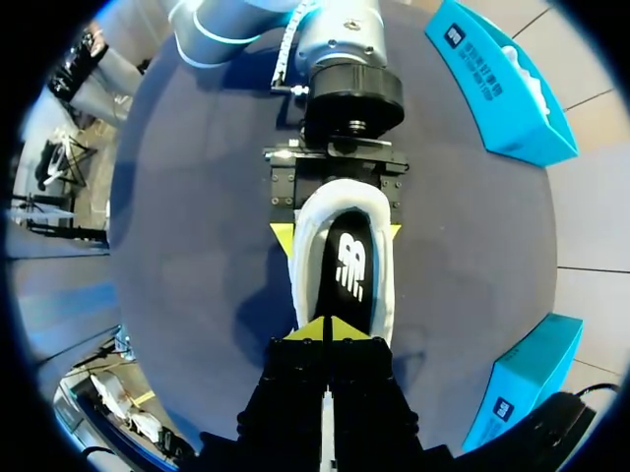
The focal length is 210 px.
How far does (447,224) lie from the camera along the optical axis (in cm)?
24.7

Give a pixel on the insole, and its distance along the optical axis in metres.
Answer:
[351,267], 0.187 metres

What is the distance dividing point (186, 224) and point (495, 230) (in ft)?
1.47

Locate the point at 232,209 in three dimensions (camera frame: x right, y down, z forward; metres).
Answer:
(-0.108, -0.036, 0.214)

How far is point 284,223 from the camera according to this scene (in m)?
0.17

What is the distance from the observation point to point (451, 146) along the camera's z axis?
0.825ft

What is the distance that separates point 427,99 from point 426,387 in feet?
1.52

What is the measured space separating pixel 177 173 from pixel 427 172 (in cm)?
33.0

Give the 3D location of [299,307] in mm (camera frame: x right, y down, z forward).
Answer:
(-21, 48, 146)

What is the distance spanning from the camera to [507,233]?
26.5cm

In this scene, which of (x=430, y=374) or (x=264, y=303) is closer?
(x=264, y=303)

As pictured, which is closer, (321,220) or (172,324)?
(321,220)

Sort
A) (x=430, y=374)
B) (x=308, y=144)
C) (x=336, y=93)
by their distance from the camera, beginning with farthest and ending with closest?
(x=430, y=374), (x=308, y=144), (x=336, y=93)

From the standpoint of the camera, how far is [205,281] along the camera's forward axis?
0.684 ft

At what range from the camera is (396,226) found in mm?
192

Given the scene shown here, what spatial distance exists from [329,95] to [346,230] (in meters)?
0.12

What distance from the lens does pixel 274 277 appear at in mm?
219

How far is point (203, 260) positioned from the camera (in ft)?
0.69
